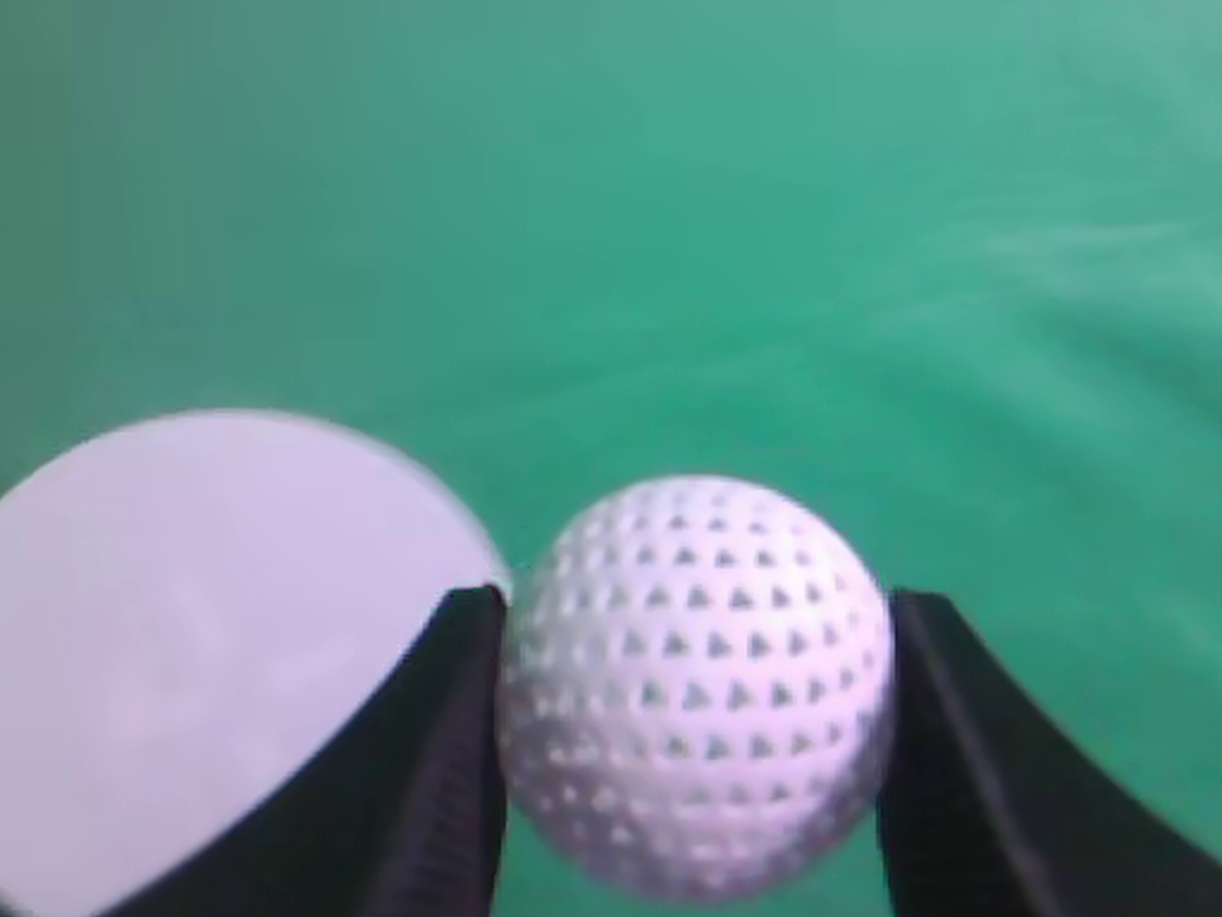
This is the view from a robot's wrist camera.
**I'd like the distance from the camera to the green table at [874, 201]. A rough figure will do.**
27 centimetres.

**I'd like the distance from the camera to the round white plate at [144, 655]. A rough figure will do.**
25 centimetres.

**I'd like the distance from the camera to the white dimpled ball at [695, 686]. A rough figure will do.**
10 centimetres.

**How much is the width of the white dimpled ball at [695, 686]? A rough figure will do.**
3 centimetres.

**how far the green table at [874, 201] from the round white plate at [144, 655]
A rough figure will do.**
18 centimetres.

